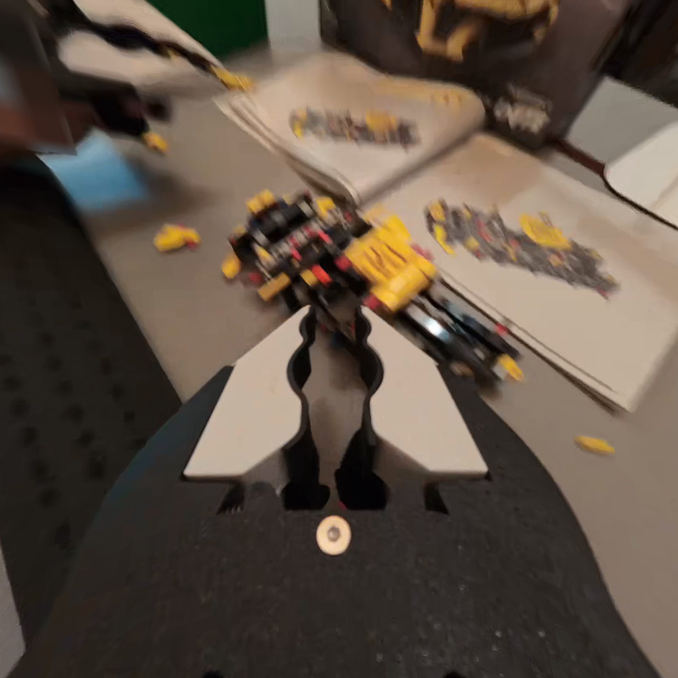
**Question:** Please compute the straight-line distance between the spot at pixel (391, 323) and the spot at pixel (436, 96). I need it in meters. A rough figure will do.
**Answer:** 0.30 meters.

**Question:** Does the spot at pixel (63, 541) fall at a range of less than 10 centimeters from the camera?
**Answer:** No.

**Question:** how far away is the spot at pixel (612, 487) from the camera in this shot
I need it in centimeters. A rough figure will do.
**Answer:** 18 centimeters.

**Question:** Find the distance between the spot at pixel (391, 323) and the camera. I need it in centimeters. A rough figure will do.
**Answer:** 18 centimeters.

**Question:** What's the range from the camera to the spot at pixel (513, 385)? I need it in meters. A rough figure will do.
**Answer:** 0.20 meters.

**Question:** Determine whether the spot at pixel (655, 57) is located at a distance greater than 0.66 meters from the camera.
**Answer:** Yes.

